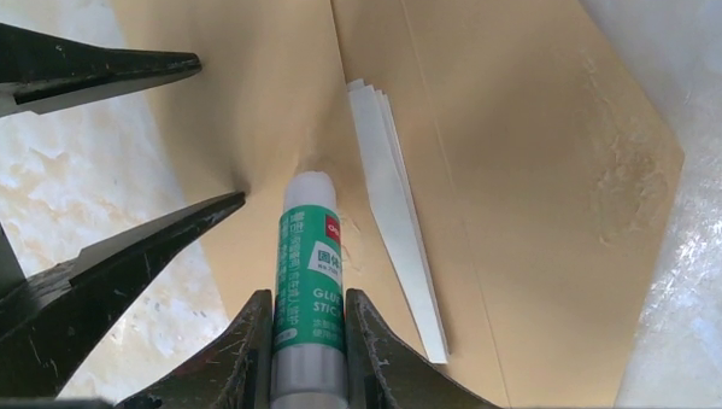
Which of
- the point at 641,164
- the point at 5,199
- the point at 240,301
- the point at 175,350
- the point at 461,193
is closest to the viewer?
the point at 641,164

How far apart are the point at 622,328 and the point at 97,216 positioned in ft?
0.721

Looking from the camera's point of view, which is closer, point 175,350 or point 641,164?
point 641,164

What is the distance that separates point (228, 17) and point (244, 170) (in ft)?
0.176

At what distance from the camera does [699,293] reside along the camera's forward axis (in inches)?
5.63

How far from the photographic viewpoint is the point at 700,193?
13.6cm

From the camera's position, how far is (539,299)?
16.2 centimetres

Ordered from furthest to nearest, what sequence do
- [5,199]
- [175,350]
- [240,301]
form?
[5,199] → [175,350] → [240,301]

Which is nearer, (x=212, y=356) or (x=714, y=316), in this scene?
(x=212, y=356)

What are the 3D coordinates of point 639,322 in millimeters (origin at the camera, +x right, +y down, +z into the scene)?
(79, 34, 152)

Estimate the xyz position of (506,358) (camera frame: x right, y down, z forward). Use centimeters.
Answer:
(4.8, 5.1, 17.2)

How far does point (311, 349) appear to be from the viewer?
103 millimetres

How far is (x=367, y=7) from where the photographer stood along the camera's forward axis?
0.157 meters

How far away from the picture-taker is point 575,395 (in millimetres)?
166

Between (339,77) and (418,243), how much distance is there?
0.059 metres

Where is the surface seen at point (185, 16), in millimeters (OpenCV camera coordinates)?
(-63, -67, 184)

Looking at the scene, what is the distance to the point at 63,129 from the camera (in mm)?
230

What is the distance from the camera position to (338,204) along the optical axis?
0.593 ft

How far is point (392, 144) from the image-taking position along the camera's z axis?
0.545ft

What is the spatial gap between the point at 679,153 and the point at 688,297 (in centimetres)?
4.0

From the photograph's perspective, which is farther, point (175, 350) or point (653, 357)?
point (175, 350)

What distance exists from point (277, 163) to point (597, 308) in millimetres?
113

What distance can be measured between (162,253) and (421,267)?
0.269 ft
